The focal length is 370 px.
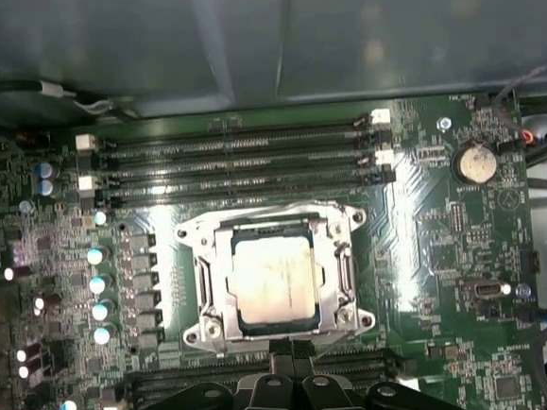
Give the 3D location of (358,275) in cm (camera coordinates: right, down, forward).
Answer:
(4.6, 3.8, 20.3)

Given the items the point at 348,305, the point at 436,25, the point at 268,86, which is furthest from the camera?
the point at 348,305

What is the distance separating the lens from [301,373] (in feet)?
0.421

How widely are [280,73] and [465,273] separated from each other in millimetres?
146

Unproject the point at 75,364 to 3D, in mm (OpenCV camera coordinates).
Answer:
(-108, 86, 198)

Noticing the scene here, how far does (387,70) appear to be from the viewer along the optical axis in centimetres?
17.1

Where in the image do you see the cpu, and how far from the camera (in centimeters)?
[271, 281], 19.4 centimeters

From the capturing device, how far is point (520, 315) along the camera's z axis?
20.2cm

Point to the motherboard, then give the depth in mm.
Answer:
[439,237], 205 mm

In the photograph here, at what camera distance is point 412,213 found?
0.673ft

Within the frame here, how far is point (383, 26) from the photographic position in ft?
0.423

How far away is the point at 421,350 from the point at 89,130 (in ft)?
0.715

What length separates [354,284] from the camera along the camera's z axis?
19.9cm

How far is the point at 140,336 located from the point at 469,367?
17.9 cm

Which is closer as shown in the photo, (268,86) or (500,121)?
(268,86)

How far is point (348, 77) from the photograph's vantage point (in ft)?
0.577

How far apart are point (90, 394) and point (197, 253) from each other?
9.7 cm

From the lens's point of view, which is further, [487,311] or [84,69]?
[487,311]

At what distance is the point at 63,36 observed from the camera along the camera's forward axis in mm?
122
